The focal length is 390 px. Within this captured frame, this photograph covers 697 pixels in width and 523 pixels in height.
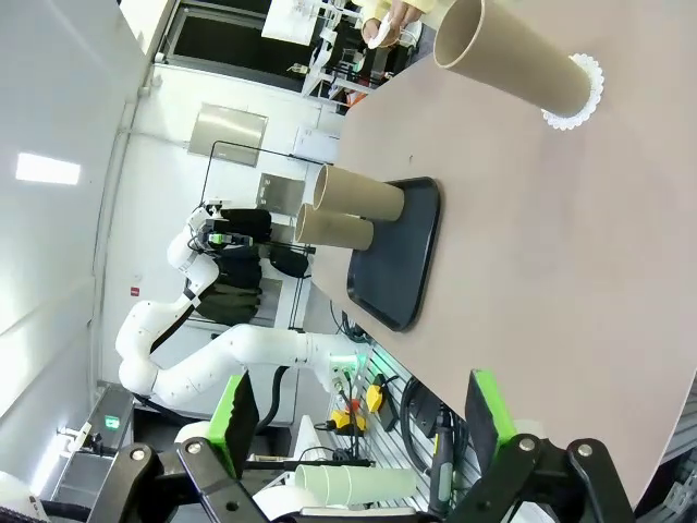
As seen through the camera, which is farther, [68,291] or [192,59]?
[192,59]

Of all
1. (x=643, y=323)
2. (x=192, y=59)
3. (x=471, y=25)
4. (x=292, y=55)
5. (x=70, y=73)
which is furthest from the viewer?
(x=292, y=55)

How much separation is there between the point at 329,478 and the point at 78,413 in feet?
14.225

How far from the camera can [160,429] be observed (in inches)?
188.81

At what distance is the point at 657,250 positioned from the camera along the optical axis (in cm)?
25.3

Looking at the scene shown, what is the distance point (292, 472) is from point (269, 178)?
13.064ft

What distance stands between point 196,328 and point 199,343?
19.1 centimetres

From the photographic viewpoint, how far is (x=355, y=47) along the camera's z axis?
2979 mm

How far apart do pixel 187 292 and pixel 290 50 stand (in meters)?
4.095

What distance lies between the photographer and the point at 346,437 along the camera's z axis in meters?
1.091

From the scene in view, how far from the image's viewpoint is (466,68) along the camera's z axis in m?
0.306

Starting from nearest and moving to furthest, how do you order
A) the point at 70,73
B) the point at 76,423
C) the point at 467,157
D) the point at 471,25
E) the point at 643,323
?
the point at 643,323, the point at 471,25, the point at 467,157, the point at 70,73, the point at 76,423

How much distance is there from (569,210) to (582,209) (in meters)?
0.018

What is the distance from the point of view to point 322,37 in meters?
2.831

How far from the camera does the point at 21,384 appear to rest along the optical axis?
207.0 centimetres

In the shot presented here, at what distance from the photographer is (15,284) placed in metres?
1.984

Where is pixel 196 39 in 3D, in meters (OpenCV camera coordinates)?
(-1.814, -2.784, 3.833)

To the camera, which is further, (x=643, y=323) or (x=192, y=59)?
(x=192, y=59)

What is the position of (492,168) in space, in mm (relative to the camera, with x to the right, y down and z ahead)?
(190, -142, 487)

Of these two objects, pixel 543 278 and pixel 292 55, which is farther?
pixel 292 55

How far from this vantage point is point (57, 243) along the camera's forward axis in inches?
102.16

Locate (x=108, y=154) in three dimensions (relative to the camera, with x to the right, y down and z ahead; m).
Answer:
(-2.442, -1.224, 3.333)

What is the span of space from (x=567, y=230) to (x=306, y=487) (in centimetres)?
63.6
